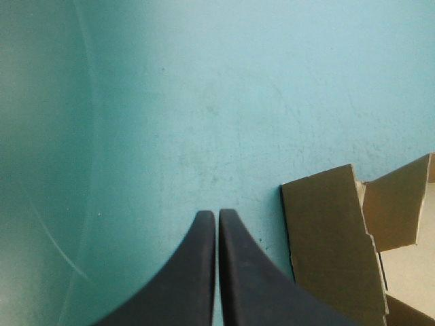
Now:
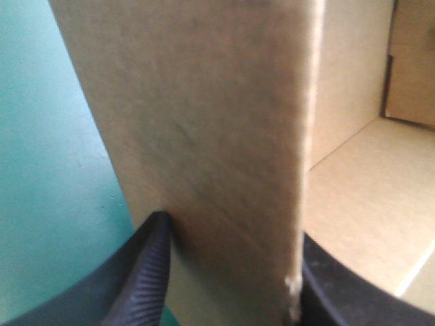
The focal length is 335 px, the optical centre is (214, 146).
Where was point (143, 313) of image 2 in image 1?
on the gripper
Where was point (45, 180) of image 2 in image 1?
hidden
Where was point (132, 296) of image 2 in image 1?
on the gripper
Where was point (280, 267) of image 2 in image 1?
on the gripper
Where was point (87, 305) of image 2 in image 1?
on the gripper
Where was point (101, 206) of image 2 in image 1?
hidden
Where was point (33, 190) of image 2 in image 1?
hidden
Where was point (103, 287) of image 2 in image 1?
on the gripper
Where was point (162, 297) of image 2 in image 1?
on the gripper
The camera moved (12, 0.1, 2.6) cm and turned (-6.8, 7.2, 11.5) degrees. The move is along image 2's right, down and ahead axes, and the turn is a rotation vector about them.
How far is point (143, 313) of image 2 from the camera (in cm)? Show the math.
Match in image 1: it moves with the camera, so can't triangulate
Depth ~ 8.2 cm
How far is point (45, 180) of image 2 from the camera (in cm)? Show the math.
Match in image 1: hidden, so can't triangulate
Depth ~ 32.1 cm
